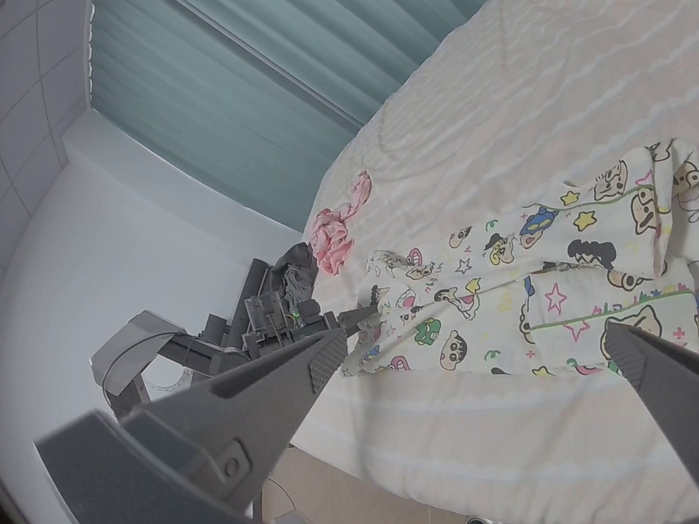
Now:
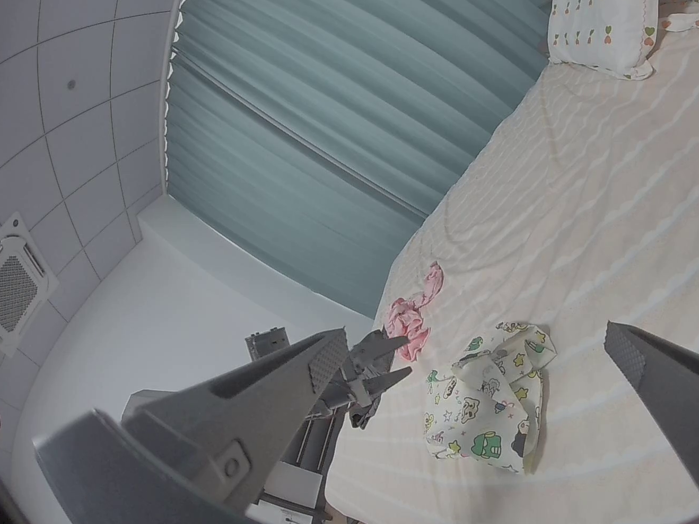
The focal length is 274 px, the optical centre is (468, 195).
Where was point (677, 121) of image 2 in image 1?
[645, 39]
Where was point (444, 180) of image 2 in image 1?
[384, 88]
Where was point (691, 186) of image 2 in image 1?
[651, 105]
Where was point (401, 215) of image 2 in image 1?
[336, 123]
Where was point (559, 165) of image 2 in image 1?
[506, 73]
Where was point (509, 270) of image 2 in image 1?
[438, 178]
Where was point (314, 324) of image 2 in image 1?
[245, 241]
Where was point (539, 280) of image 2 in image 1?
[468, 189]
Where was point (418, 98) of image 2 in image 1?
out of view
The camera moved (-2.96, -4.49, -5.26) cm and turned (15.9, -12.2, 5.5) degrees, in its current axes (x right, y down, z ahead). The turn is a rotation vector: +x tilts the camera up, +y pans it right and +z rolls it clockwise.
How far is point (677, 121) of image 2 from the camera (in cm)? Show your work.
In image 1: (645, 39)
Lens distortion: too large to triangulate
Depth by eye ≈ 37.6 cm
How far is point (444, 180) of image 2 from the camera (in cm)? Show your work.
In image 1: (384, 88)
Lens distortion: small
Corrected for the turn = (384, 88) rotated by (-15.9, 12.2, -5.5) degrees = (443, 177)
Parallax in y = 177 - 180 = -3 px, too small to triangulate
Depth by eye ≈ 183.4 cm
